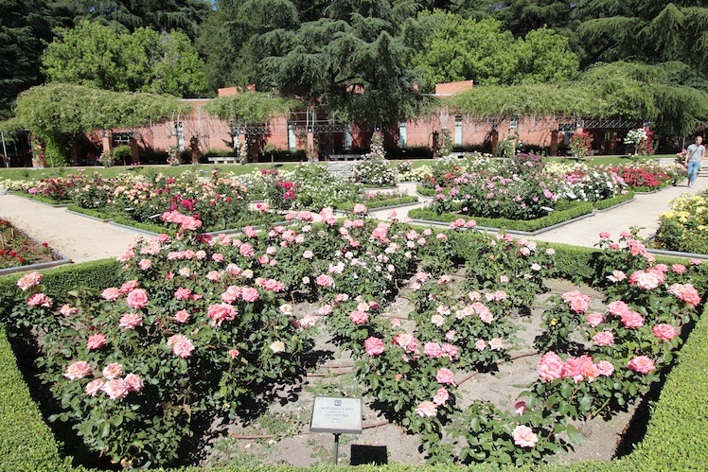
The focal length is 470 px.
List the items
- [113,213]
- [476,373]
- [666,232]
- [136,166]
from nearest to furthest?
[476,373] → [666,232] → [113,213] → [136,166]

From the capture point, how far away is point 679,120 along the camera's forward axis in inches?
926

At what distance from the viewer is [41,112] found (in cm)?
2115

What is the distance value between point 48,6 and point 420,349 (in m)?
35.7

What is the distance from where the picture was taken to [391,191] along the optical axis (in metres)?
13.2

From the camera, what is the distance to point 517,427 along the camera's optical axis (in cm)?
241

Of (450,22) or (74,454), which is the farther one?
(450,22)

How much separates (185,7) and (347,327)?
39.1m

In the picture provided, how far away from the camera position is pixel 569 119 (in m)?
25.1

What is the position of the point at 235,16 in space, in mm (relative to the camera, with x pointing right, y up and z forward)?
(-6664, 12328, 26626)

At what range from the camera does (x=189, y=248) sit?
4685mm

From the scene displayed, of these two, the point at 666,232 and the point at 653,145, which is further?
the point at 653,145

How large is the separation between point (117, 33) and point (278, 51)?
12885 mm

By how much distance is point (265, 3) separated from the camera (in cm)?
2189

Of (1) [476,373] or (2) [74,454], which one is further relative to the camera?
(1) [476,373]

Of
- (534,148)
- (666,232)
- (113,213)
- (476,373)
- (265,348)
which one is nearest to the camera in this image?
(265,348)

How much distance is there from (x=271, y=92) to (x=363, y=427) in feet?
79.1

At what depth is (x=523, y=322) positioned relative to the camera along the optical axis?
4978 mm

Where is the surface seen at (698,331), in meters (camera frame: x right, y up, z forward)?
(2.68, -0.74, 3.64)

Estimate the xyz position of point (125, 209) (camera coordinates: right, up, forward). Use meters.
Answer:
(-4.74, 0.55, 9.82)

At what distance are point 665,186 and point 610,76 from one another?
1257 centimetres

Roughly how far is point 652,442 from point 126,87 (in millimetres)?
29043

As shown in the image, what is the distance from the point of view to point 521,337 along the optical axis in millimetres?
4623
